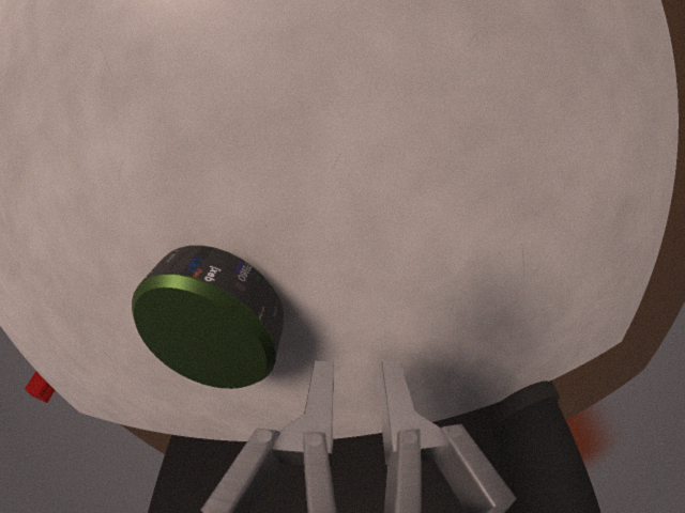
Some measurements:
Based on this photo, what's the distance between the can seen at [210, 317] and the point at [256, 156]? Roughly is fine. 3 inches
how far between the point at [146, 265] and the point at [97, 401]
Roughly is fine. 15 inches
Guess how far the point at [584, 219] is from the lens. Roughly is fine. 5 inches
